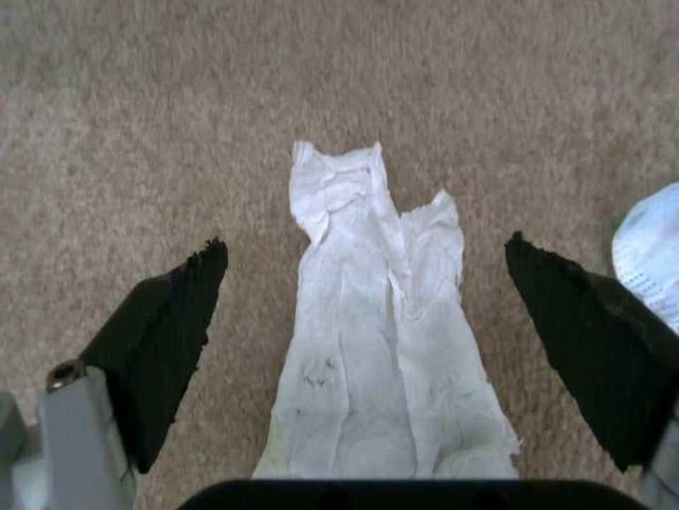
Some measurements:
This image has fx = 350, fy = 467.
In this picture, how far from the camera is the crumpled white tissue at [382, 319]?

13.8 cm

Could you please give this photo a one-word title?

Tissue

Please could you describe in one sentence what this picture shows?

A crumpled white tissue lies on a brownish carpet between the two dark-padded fingers of a gripper, with part of another pale item at the right edge.

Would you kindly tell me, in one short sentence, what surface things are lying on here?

They are lying on a brownish-beige carpet.

